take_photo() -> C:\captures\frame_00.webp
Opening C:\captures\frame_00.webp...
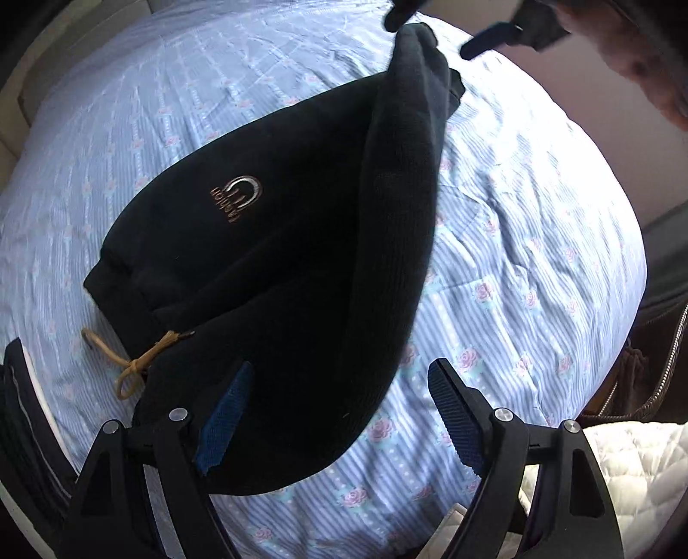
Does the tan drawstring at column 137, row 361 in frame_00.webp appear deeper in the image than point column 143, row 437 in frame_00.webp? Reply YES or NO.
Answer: YES
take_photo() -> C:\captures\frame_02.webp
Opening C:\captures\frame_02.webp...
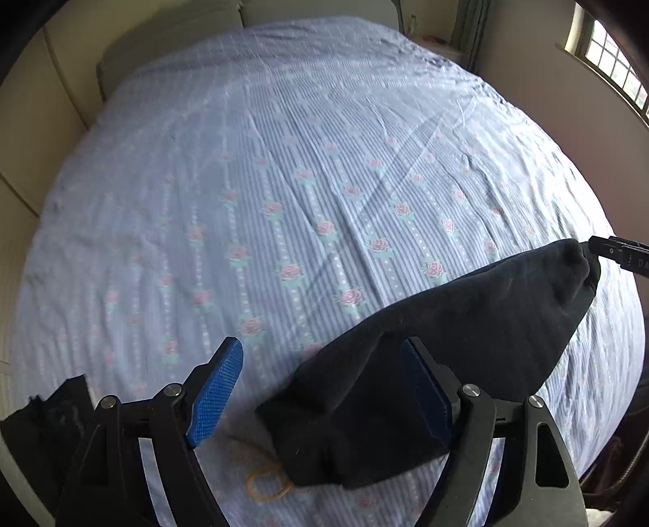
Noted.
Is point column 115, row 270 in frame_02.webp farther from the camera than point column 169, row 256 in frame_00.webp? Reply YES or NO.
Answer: YES
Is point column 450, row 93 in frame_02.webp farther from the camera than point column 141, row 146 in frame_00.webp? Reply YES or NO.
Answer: YES
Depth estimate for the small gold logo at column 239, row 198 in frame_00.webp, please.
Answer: 204 mm
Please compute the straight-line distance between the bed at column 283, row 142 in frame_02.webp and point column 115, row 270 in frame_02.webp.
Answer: 326 mm
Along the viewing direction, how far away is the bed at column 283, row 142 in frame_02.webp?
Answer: 355 mm
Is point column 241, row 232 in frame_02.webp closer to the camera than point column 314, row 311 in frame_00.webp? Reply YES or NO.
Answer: NO
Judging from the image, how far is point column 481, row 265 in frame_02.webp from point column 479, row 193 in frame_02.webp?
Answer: 132 mm
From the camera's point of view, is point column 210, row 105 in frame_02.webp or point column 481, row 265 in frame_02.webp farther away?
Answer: Point column 210, row 105 in frame_02.webp
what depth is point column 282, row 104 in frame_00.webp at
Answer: 266 mm
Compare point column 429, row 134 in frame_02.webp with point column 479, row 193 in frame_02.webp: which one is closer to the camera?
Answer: Point column 479, row 193 in frame_02.webp
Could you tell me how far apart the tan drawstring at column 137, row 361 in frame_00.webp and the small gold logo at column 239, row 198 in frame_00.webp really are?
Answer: 163 mm
